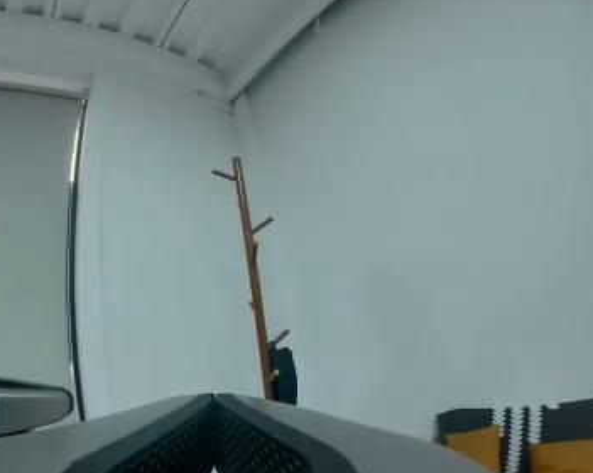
[request] Work out how far the distant stand near (254, 277) is from the camera's viewpoint.
[reply] 0.793 m
[request] What is the depth value of the spot at pixel (151, 103)?
[reply] 1.230 m
[request] does the spot at pixel (4, 250) sit closer to the lens than the spot at pixel (340, 46) does
[reply] yes
